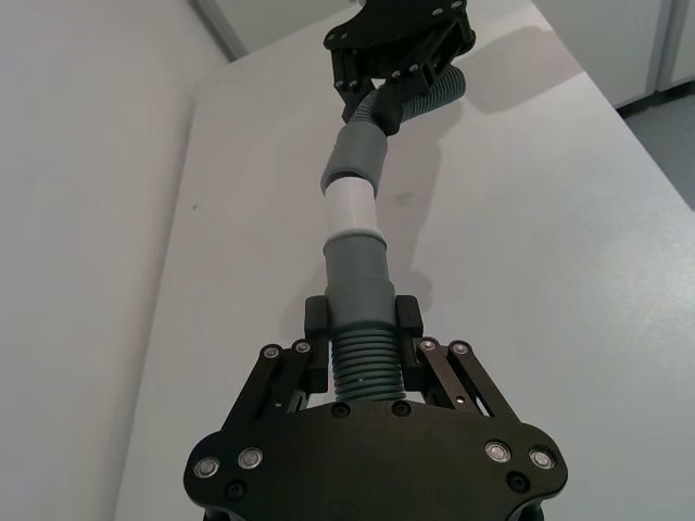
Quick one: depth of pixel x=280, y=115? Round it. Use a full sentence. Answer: The z-distance from the camera to pixel x=280, y=115 is 25 inches.
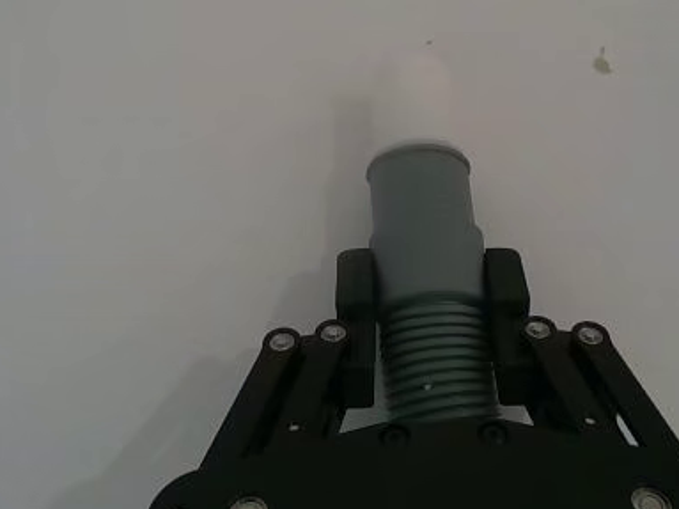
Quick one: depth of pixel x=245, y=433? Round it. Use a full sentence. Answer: The z-distance from the camera to pixel x=245, y=433 is 5 inches.
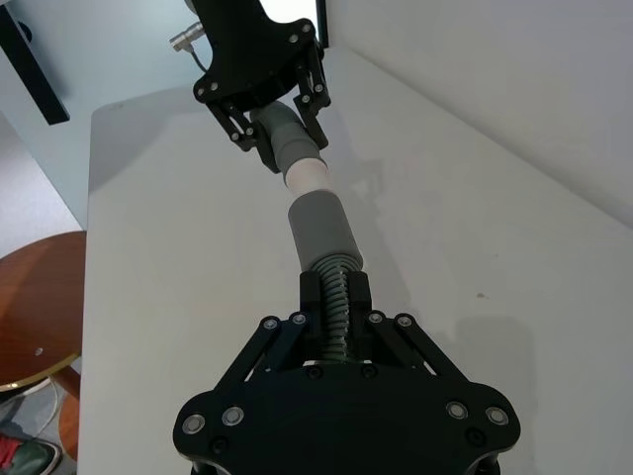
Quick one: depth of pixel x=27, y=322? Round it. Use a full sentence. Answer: The z-distance from the camera to pixel x=27, y=322 is 29 inches.
